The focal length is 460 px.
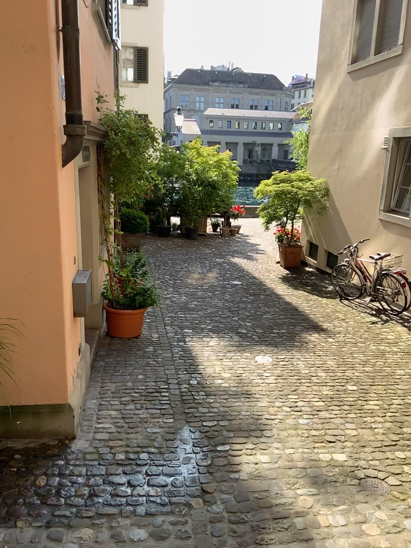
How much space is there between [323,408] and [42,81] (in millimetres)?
3302

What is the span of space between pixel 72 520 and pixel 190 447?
0.98 m

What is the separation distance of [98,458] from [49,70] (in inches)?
98.8

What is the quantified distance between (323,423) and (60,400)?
6.82ft

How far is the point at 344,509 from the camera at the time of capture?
273 centimetres

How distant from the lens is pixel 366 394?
14.0ft

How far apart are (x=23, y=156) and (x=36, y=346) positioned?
1.28m

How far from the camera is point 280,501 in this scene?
2805 millimetres

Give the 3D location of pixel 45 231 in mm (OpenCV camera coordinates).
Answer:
(-1041, -266, 2941)

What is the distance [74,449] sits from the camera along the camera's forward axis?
319 cm

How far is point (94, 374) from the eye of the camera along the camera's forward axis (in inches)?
173

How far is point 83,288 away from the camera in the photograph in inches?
153

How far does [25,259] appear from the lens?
2992mm

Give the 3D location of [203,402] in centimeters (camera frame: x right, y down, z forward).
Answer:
(-3, 114, 398)

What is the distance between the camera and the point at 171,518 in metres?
2.63

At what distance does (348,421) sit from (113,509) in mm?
2046

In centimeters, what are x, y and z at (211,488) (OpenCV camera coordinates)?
(4, 137, 290)

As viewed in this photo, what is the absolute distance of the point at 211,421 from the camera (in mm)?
3678
